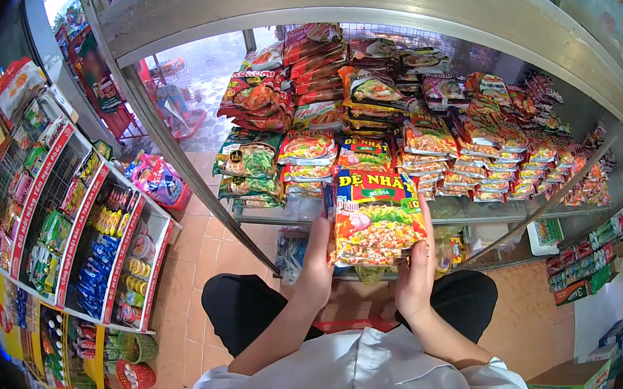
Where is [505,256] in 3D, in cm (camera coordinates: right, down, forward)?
(110.6, 36.9, 98.6)

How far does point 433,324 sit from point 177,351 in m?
1.367

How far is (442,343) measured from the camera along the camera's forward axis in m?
0.263

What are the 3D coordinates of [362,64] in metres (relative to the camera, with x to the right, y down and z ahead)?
(0.125, -0.328, 0.521)

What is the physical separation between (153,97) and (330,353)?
6.592ft

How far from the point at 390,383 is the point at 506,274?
129.0cm

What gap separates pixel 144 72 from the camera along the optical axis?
146.0cm

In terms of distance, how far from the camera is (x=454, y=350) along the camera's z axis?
257mm

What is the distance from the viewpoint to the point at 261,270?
1.171 meters

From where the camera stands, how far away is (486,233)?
916 mm

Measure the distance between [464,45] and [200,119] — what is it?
7.082 feet

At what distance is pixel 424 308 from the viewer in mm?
270

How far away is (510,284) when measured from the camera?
0.961m

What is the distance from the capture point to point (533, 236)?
100.8cm

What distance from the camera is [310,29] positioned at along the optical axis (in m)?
0.517

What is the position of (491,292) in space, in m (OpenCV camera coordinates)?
(0.524, 0.297, 0.498)

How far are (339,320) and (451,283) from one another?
0.655 m

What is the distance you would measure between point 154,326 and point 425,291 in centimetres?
158.1
